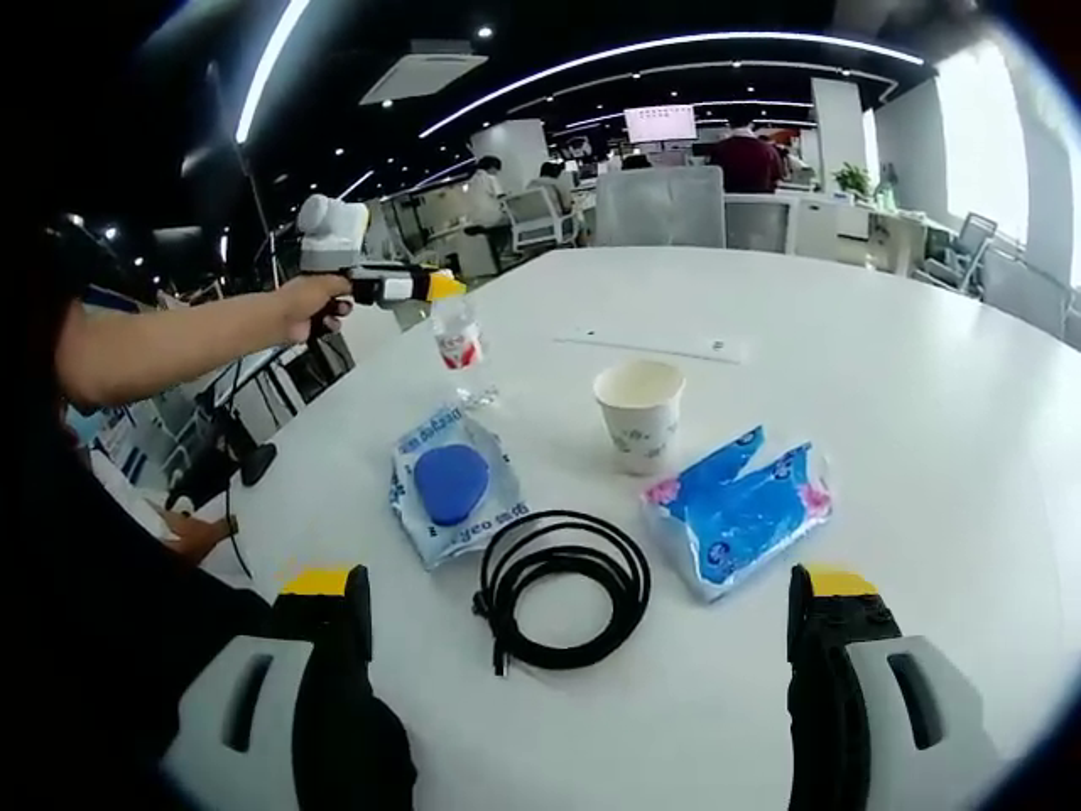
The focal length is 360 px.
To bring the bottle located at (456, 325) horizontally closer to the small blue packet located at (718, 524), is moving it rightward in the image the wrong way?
no
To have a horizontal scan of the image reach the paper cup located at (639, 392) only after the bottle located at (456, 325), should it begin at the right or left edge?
left
